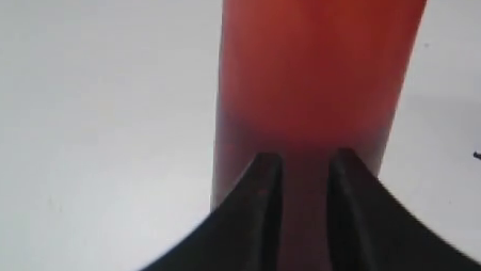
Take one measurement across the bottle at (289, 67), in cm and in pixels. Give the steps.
Actual size ≈ 6.3 cm
Edges: (220, 63), (404, 75)
Size in the image = √((404 − 220)² + (75 − 63)²) = 184 px
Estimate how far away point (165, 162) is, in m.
0.274
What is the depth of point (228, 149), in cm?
19.3
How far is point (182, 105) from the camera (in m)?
0.316
